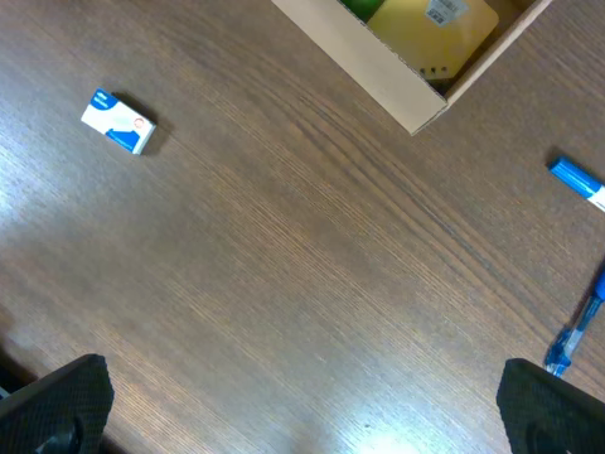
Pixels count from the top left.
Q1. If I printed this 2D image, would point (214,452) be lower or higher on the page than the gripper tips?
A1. Point (214,452) is lower in the 2D image.

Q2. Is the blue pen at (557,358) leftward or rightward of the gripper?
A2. Hmm, right.

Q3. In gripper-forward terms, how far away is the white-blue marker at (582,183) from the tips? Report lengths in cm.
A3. Approximately 23.4 cm.

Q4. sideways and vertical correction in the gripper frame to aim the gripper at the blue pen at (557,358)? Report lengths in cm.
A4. Aligning the claw with the blue pen at (557,358) in gripper coordinates takes 20.7 cm to the right and 16.8 cm down.

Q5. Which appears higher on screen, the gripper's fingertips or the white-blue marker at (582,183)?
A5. In the image, the white-blue marker at (582,183) appears higher than the gripper's fingertips.

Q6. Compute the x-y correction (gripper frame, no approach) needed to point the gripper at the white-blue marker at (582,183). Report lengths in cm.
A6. Go 21.6 cm to the right and 3.1 cm down.

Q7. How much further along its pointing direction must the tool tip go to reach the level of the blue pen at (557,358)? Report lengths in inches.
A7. Roughly 7.5 in.

